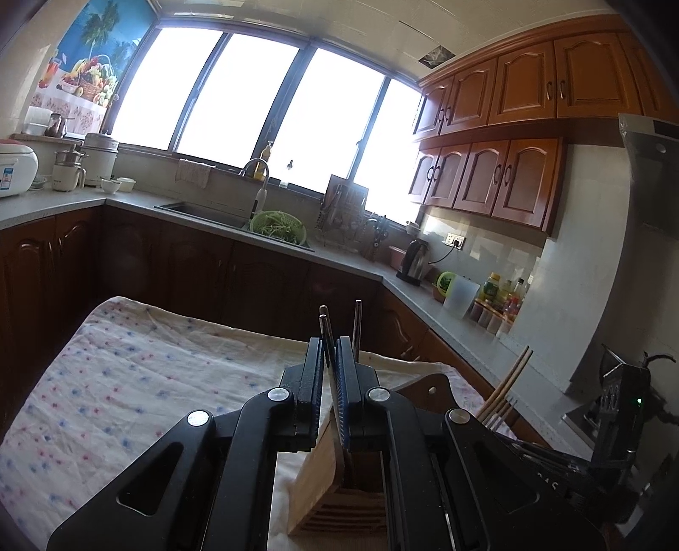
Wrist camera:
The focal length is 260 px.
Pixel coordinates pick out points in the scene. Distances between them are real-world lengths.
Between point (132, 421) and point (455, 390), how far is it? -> 59.7 cm
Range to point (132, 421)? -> 19.8 cm
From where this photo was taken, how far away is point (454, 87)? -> 118.0 cm
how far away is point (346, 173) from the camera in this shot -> 180.6 cm
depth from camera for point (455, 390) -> 49.9 cm
